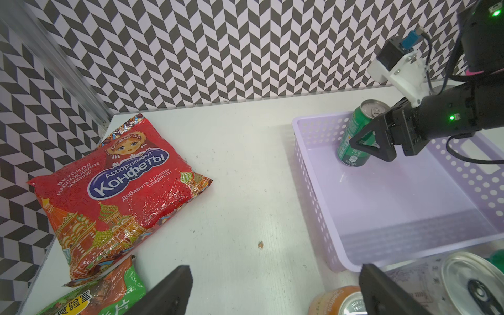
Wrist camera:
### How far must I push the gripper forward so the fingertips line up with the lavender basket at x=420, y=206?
about 20.4 cm

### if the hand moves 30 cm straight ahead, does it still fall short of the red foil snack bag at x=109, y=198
no

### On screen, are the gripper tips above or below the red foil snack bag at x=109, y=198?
below

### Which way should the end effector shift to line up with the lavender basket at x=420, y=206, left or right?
right

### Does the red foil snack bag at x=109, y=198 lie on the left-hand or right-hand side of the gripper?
left

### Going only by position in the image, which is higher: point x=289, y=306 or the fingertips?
the fingertips

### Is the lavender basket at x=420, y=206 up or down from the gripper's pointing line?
down

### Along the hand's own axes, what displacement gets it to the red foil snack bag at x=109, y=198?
left by 26.4 cm, then down by 8.5 cm, then forward by 17.8 cm

